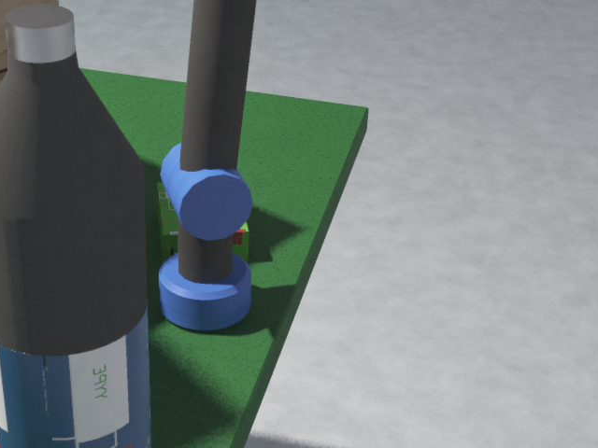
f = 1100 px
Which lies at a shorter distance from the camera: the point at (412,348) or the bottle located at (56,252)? bottle located at (56,252)
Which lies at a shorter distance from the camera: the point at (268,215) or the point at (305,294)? point at (268,215)
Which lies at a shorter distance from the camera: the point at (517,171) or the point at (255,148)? point at (255,148)
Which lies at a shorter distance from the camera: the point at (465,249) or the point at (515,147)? point at (465,249)
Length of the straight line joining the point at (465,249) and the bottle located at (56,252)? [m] 1.96
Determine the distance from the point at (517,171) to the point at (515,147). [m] 0.13
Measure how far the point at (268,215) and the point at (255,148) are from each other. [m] 0.12
